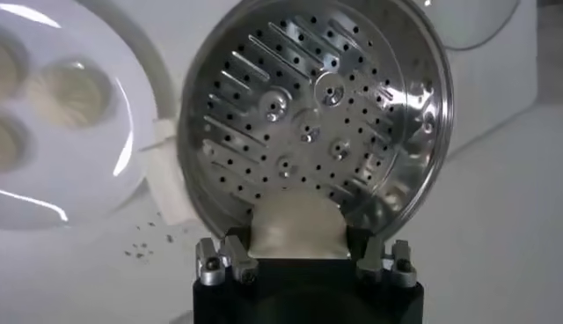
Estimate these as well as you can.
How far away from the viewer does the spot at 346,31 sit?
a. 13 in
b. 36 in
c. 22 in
a
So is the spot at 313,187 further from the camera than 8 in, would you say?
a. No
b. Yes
b
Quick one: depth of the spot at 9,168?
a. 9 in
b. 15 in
b
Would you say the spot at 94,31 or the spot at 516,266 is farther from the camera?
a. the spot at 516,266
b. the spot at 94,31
a
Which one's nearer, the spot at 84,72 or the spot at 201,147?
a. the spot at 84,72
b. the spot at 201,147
b
